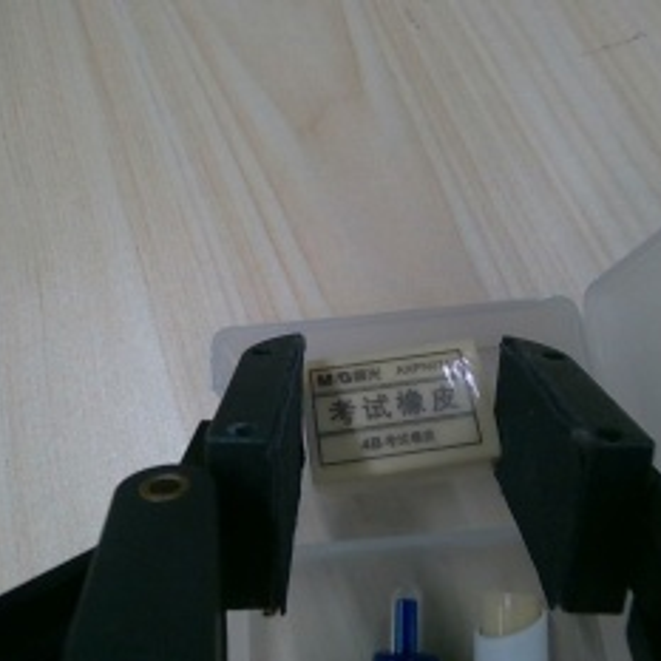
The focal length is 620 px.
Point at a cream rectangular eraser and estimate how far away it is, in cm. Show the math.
Location: (395, 409)
Opposite edges: (390, 352), (406, 468)
Span in pixels = √((406 − 390)² + (468 − 352)²) = 117 px
Physical span ≈ 1.7 cm
Distance from the camera = focal length × physical span ÷ span in pixels = 620 × 1.7 ÷ 117 = 9.0 cm
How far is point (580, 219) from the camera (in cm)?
14.9
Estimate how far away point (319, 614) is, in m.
0.12
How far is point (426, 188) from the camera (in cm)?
15.5
